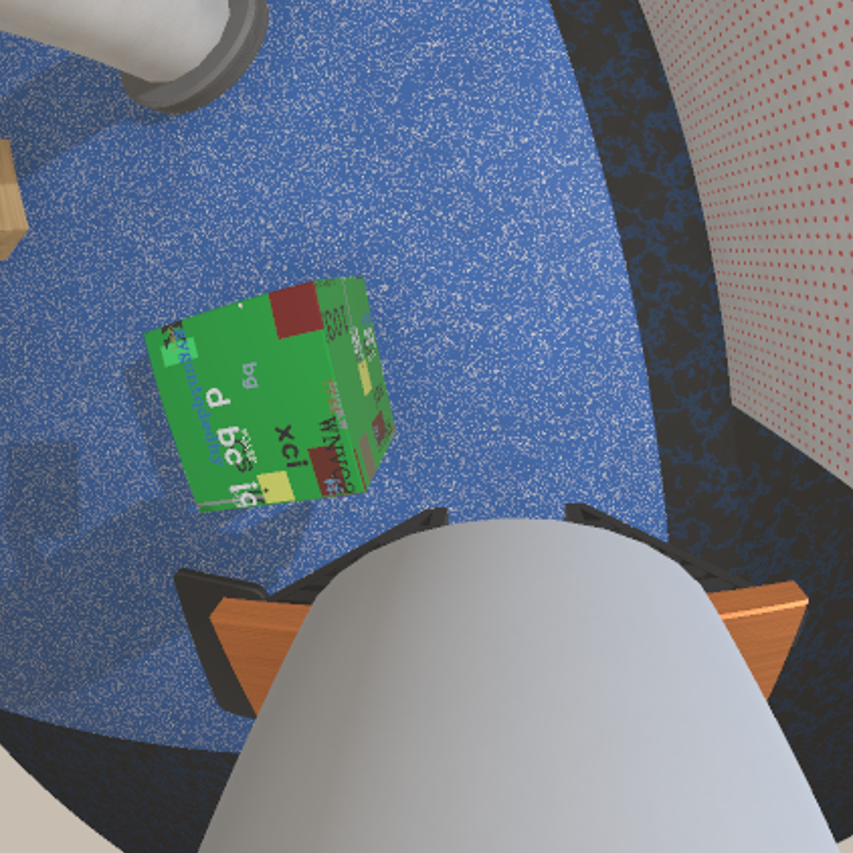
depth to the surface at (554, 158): 198 millimeters
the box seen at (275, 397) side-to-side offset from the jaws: 85 millimeters left
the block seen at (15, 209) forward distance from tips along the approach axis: 112 millimeters
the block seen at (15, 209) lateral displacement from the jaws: 322 millimeters left
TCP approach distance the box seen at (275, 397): 59 millimeters
